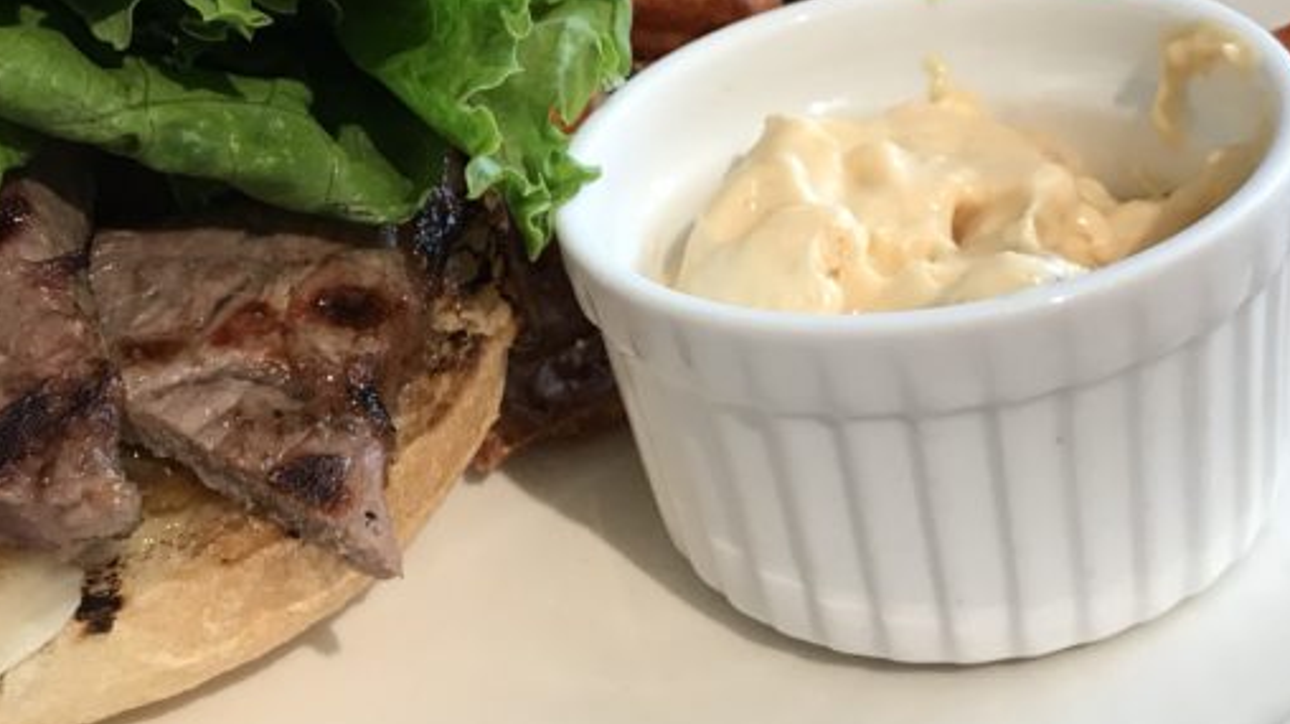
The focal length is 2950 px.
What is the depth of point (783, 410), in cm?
30.0
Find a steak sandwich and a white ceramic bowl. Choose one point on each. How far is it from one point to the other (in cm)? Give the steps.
Steak sandwich: at (13, 123), depth ≈ 31.7 cm
White ceramic bowl: at (971, 395), depth ≈ 29.2 cm
Difference across the image ≈ 10.1 cm
Depth difference = 31.7 − 29.2 = 2.5 cm
Straight-line distance = √(difference across the image² + depth difference²) = √(10.1² + 2.5²) = 10.4 cm
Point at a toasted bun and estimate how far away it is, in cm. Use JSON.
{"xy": [82, 671], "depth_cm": 30.8}
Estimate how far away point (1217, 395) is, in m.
0.299
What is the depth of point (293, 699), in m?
0.320
